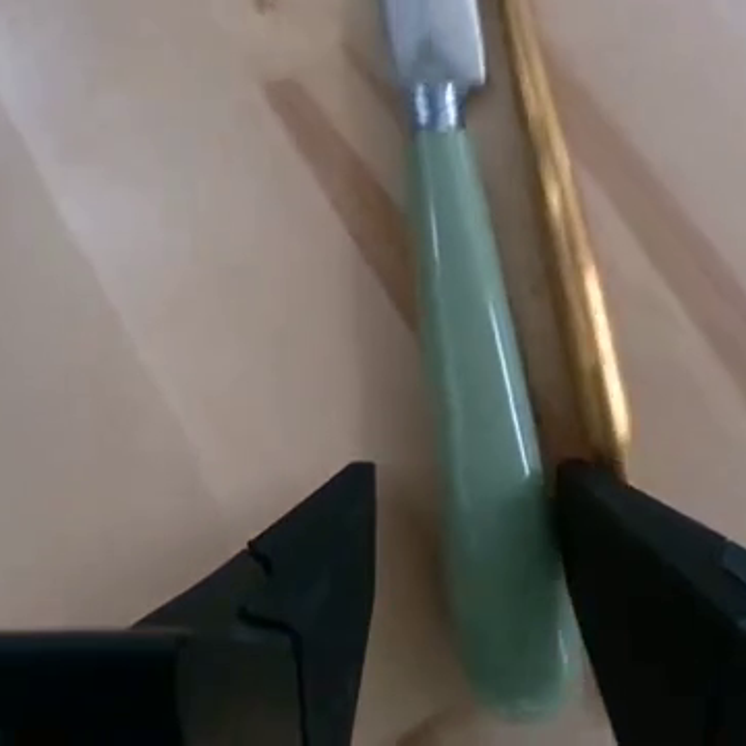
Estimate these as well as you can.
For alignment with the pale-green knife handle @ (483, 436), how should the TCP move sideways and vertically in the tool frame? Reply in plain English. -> That's 0.2 cm to the right and 0.8 cm up.
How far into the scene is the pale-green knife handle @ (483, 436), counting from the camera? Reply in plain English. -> About 10.9 cm.
